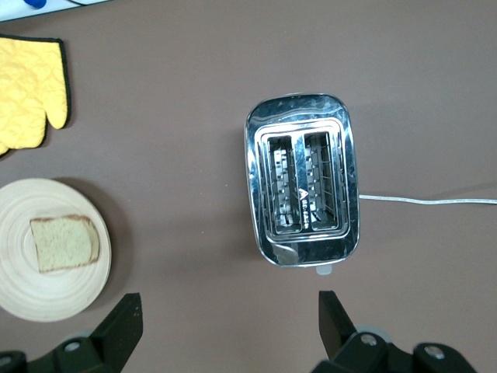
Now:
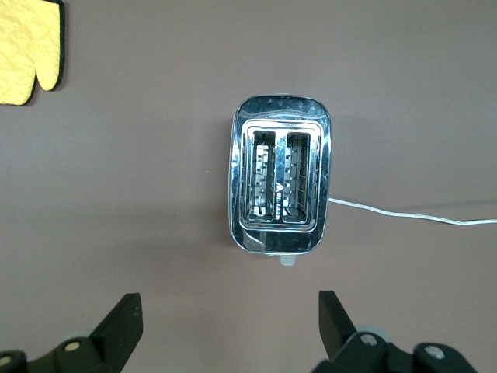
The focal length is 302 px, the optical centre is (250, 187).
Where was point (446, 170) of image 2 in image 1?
[485, 146]
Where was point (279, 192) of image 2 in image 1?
[304, 199]
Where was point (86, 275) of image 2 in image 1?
hidden
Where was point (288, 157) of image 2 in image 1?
[308, 158]
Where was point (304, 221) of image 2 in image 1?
[336, 225]
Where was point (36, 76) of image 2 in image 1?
[46, 117]
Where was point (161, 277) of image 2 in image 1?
[194, 299]
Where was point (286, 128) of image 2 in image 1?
[302, 129]
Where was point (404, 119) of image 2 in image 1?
[429, 98]
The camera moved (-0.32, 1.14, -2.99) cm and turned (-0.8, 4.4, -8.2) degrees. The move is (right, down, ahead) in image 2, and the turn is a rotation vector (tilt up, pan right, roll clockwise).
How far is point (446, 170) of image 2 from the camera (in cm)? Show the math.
Same point in image 1: (485, 146)
Lens distortion: small
Without the rotation = (485, 146) rotated by (0.8, -4.4, 8.2) degrees = (454, 175)
Shift in x = 454 - 446 = 8 px, too small to triangulate
Depth by eye ≈ 63.6 cm
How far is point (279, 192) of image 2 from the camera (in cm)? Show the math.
Same point in image 1: (304, 199)
Lens distortion: small
Without the rotation = (304, 199) rotated by (0.8, -4.4, 8.2) degrees = (278, 201)
Shift in y = 201 - 192 = 9 px, too small to triangulate
Depth by eye ≈ 47.0 cm
